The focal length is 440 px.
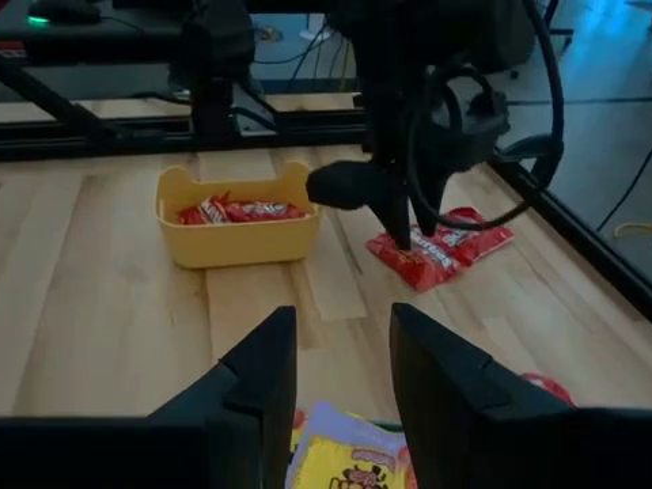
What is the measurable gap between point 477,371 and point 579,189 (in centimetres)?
251.2

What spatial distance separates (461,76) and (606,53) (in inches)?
187.41

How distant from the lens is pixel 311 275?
1.363 ft

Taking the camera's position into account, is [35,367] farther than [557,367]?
No

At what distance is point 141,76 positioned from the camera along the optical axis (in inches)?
30.20

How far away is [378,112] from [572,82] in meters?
3.78

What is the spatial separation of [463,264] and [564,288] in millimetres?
96

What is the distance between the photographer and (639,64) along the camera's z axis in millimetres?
3949

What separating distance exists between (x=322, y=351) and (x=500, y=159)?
15.00 inches

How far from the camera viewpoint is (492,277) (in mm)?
441

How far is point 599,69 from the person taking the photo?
147.86 inches

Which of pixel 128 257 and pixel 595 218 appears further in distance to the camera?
pixel 595 218

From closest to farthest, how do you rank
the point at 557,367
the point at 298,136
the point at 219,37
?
1. the point at 557,367
2. the point at 219,37
3. the point at 298,136

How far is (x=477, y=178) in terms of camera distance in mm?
584

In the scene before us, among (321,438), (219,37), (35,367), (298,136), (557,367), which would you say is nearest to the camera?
(321,438)

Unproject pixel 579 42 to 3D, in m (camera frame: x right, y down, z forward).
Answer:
(2.383, -1.907, 4.355)

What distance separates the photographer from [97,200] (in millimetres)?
471

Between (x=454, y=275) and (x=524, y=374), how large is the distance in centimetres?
11.4

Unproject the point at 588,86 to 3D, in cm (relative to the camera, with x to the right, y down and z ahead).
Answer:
(195.6, -118.3, 345.0)

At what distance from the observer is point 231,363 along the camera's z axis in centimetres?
7.3

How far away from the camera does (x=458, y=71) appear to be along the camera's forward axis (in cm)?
31.9

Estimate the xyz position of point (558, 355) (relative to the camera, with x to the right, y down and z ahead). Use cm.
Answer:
(19.0, 9.1, 37.5)

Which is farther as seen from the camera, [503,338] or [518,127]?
[518,127]
